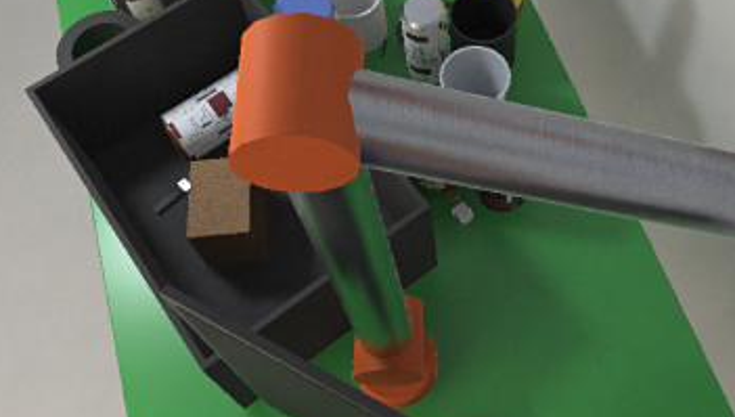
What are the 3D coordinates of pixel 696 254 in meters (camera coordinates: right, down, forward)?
(0.540, 0.076, 1.472)

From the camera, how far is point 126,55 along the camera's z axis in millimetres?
1063

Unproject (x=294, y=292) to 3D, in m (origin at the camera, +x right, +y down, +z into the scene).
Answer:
(-0.080, 0.092, 1.075)

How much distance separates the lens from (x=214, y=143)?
3.696 feet

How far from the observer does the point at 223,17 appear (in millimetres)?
1107

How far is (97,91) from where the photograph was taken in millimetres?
1082

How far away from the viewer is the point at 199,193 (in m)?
1.036

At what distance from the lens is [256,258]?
108.5 centimetres

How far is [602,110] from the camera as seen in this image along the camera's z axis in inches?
67.22

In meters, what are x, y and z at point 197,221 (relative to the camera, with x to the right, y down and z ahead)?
(-0.180, 0.011, 1.023)

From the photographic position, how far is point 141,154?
1169mm

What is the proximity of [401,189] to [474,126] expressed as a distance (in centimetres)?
46.4

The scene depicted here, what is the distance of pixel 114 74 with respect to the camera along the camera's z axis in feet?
3.528
